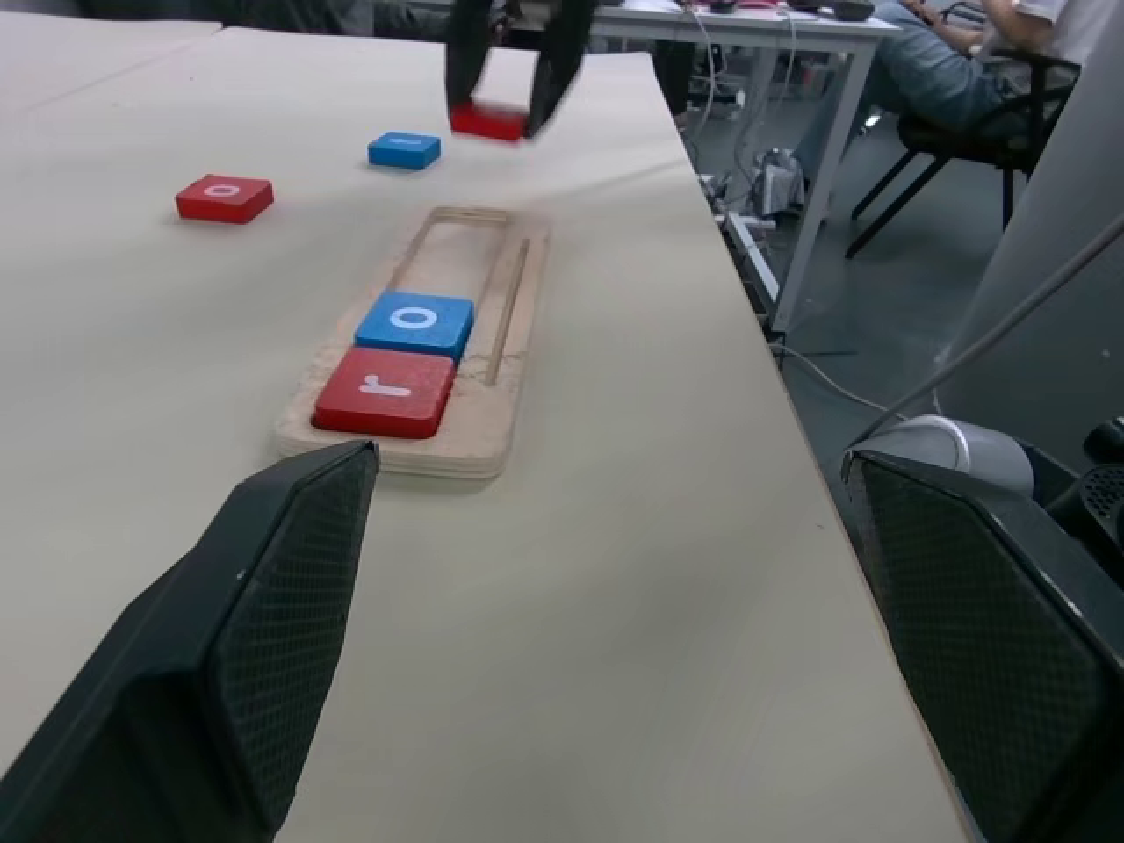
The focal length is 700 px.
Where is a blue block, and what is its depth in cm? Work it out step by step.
Location: (418, 324)
Opposite edges: (367, 315), (469, 331)
Span in pixels = √((469 - 367)² + (331 - 315)²) = 103 px
Physical span ≈ 3.1 cm
Distance = focal length × physical span / span in pixels = 700 × 3.1 / 103 = 21.1 cm
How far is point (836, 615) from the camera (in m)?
0.138
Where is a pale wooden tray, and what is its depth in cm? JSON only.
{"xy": [482, 255], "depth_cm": 26.2}
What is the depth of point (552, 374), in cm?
20.7
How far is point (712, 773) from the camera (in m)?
0.110
